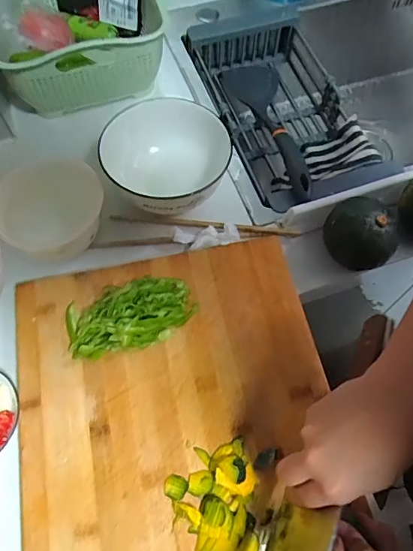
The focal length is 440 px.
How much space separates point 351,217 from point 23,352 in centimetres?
37.7

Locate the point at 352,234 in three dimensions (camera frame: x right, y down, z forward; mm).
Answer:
(159, -45, 475)

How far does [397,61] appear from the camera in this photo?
2.975ft

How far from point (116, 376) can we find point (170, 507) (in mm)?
132

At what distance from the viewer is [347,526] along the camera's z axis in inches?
13.25

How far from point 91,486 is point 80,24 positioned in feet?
2.02

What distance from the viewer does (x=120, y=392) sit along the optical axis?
0.44 metres

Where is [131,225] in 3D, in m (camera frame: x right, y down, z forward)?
(-0.096, -0.063, 0.554)

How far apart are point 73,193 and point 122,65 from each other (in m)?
0.20

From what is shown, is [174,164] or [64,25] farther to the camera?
[64,25]

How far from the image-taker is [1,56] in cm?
52.2

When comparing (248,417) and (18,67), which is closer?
(248,417)

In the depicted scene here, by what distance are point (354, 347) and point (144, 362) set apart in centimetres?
80.5

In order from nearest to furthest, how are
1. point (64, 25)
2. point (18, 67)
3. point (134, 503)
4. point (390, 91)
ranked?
point (134, 503) → point (18, 67) → point (64, 25) → point (390, 91)

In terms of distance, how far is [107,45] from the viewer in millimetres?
530

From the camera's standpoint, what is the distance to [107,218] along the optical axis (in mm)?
541

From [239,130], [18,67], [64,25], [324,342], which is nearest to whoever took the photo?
[18,67]

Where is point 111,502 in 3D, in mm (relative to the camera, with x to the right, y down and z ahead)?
(-86, 206, 396)

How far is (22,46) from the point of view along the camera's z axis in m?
0.55

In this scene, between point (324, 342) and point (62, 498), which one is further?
point (324, 342)

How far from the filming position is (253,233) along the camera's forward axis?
0.54 metres

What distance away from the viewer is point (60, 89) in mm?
560

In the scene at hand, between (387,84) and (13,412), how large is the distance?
92.5 centimetres
